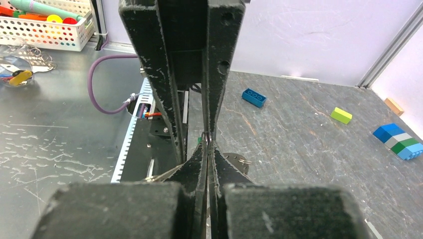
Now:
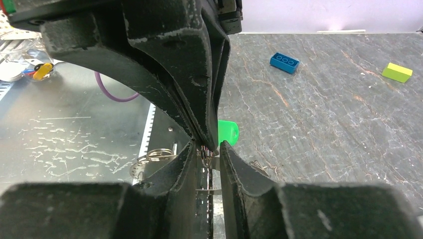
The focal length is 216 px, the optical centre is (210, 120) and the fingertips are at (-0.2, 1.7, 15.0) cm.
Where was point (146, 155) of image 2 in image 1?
[123, 168]
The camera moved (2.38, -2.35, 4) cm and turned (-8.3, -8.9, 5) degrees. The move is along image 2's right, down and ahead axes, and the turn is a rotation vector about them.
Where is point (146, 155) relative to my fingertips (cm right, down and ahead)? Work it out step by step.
Same point in image 1: (123, 168)
Lens distortion: small
With the camera's turn undone = (123, 168) rotated by (8.3, 8.9, -5) degrees = (164, 140)
Parallax in x = 164 - 146 = 18 px
Pixels from centre = 164 - 210 = -46 px
Depth = (focal length × move right - pixels from centre × move ahead) / parallax = (216 × 2.38 - (-46) × 4) / 18 = (514.08 - (-184)) / 18 = 698.08 / 18 = 38.8 cm
Right of the camera = (x - centre x) × depth / focal length = (146 - 210) × 38.8 / 216 = -11.5 cm
Down from the camera = (y - centre y) × depth / focal length = (155 - 120) × 38.8 / 216 = 6.3 cm
From the fingertips = (right, down, depth) - fingertips = (-11.5, 6.3, 38.8) - (-0.2, 1.7, 15.0) = (-11.3, 4.6, 23.8) cm
Would closing now pinch that exact spot? no
